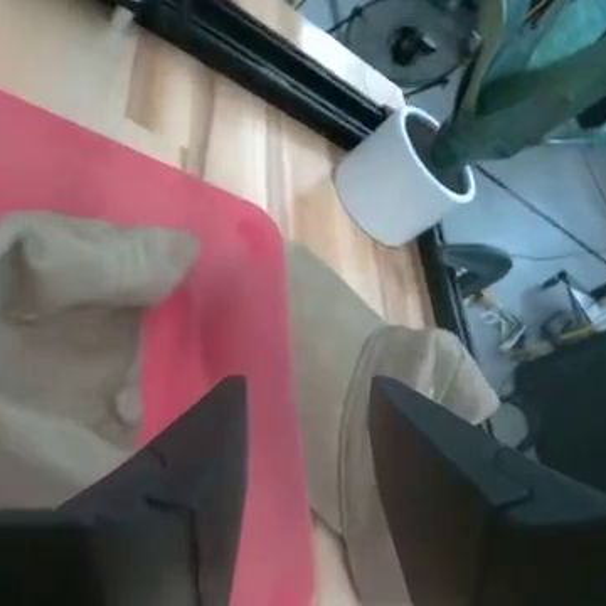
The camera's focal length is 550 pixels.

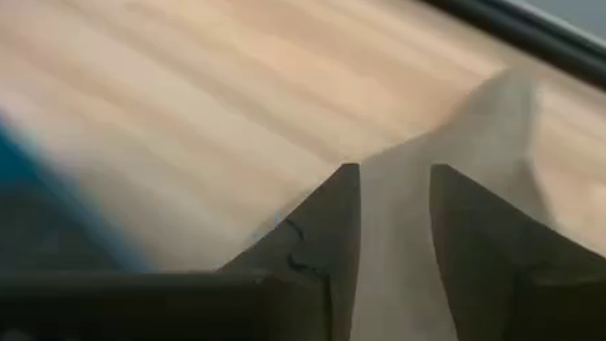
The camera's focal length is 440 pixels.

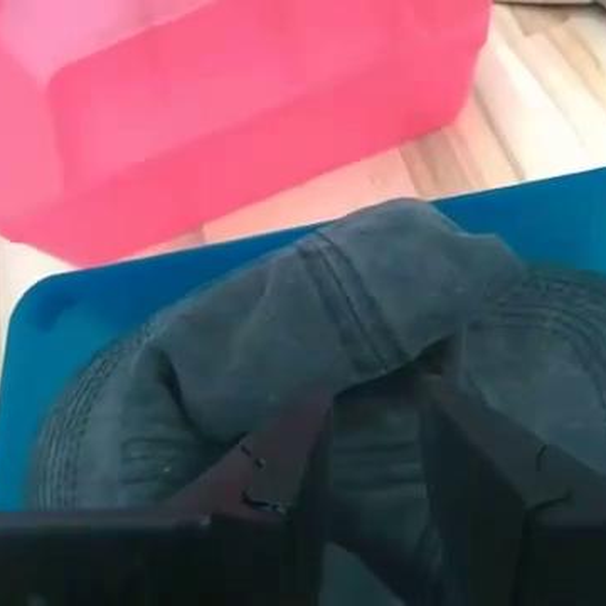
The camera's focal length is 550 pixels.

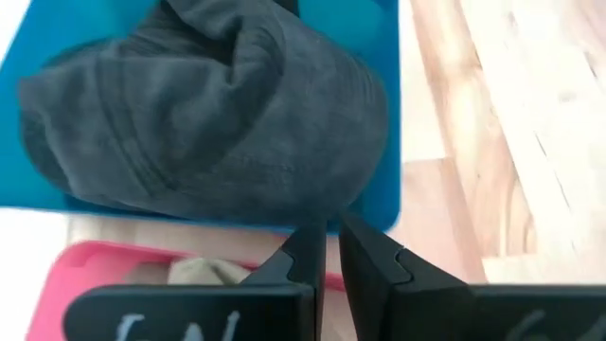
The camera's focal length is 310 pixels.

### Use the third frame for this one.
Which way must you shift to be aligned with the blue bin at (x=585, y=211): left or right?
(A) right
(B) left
A

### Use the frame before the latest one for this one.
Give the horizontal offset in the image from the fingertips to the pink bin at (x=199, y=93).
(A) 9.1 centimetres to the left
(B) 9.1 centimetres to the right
A

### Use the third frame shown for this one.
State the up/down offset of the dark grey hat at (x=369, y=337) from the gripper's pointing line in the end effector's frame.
0.1 centimetres up.

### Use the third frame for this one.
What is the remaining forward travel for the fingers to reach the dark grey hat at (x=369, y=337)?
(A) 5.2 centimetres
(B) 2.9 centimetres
B

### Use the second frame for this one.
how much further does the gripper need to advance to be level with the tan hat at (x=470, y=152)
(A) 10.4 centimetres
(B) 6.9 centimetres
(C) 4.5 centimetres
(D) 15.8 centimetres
D

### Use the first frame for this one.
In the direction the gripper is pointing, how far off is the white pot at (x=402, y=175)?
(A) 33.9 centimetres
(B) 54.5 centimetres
A

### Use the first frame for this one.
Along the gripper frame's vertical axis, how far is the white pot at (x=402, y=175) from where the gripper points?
0.3 centimetres up.

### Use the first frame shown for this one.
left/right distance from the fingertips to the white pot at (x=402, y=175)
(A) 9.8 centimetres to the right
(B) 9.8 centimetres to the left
A

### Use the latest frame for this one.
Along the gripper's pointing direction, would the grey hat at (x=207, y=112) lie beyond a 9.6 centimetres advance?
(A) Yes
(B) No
B

